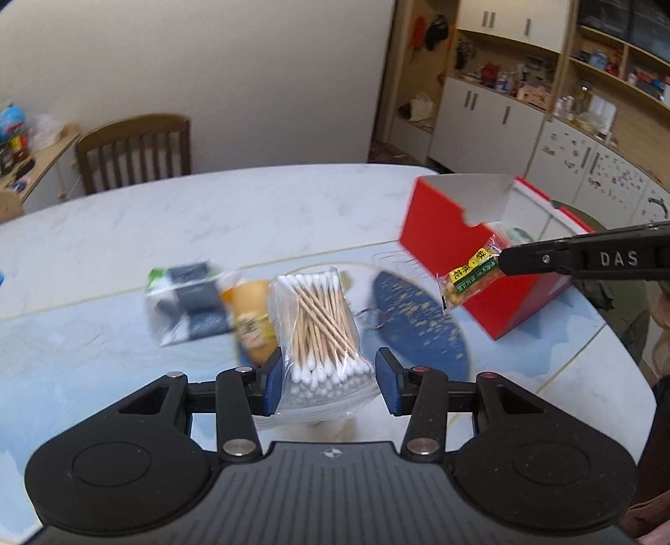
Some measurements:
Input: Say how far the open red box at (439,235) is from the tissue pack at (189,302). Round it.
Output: Roughly 30 cm
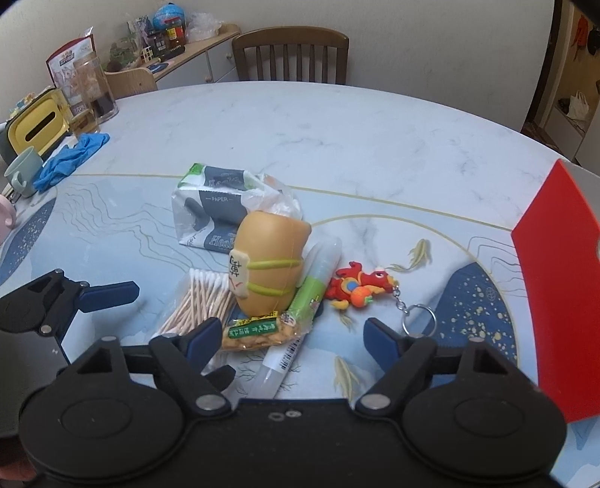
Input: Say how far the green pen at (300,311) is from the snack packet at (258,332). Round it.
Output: Roughly 3 cm
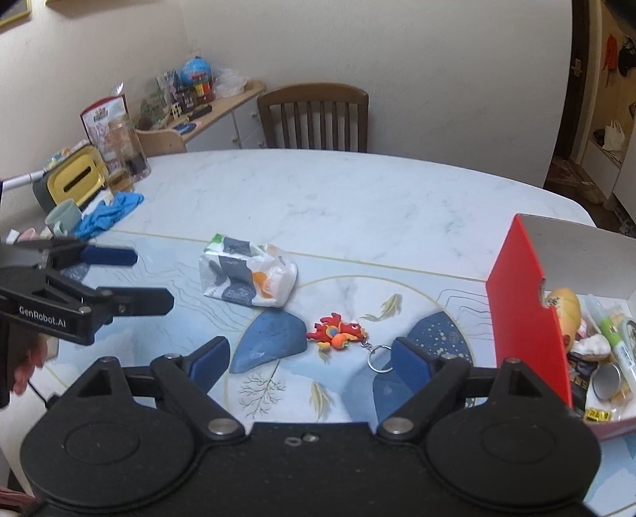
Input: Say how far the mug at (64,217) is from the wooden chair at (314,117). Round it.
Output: Roughly 99 cm
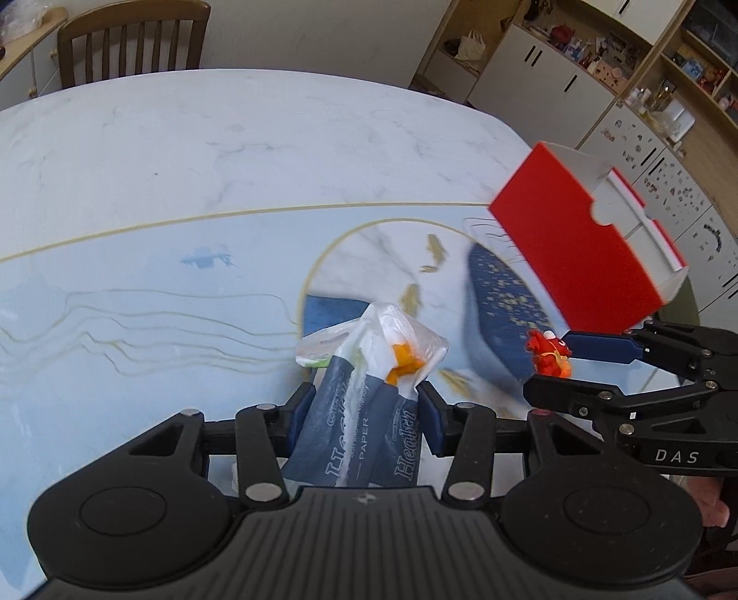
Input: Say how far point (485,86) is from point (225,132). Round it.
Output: Roughly 254 cm
